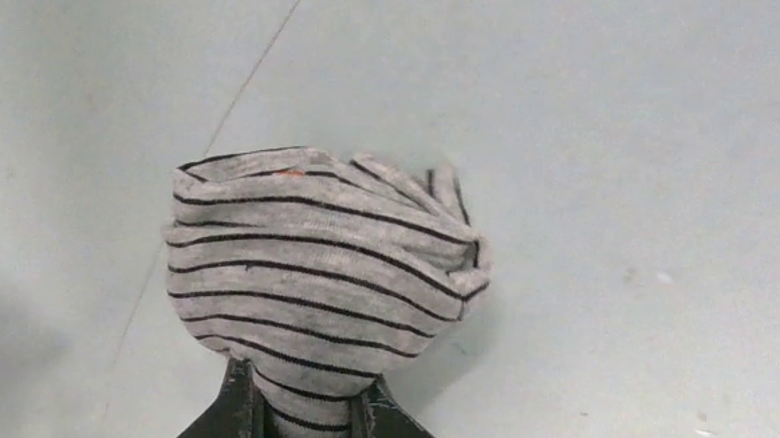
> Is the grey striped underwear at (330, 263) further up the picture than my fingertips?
yes
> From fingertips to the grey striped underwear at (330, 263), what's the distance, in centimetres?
5.2
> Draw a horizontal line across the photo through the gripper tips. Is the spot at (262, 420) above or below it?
below
